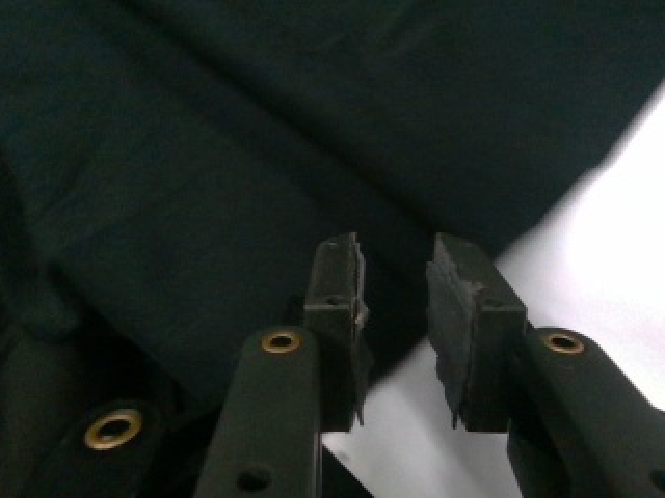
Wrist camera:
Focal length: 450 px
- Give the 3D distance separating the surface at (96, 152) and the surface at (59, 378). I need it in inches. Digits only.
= 3.4
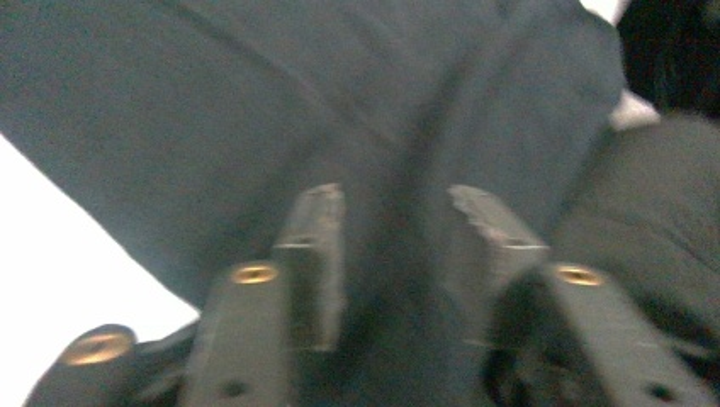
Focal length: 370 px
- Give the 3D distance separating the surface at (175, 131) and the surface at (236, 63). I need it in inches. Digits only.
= 2.1
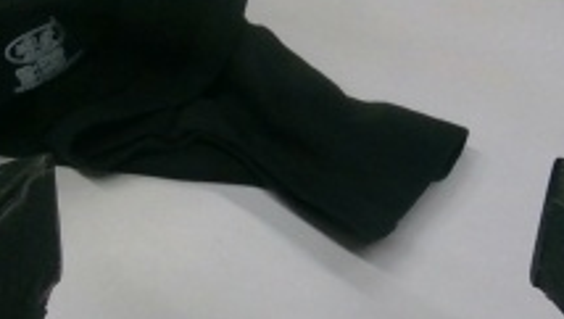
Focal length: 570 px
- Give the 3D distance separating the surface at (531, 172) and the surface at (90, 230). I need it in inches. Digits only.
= 7.0
